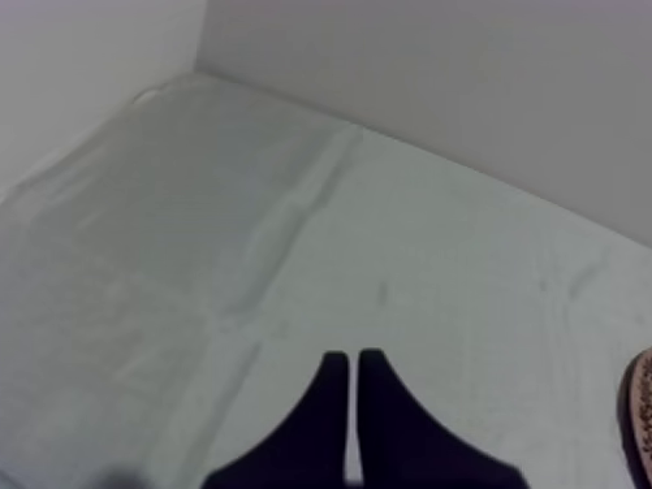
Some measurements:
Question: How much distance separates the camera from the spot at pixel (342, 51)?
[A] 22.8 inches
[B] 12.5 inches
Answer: [A] 22.8 inches

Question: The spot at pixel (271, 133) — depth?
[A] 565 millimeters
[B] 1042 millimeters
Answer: [A] 565 millimeters

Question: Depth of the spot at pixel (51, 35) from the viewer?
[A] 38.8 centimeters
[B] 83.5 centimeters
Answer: [A] 38.8 centimeters

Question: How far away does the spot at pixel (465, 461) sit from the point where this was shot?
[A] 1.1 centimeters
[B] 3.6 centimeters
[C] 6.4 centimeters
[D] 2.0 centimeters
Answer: [C] 6.4 centimeters

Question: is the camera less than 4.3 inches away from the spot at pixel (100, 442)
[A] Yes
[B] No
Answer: [B] No

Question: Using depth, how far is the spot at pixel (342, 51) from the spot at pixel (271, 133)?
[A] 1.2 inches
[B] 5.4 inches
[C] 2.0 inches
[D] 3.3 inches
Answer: [B] 5.4 inches

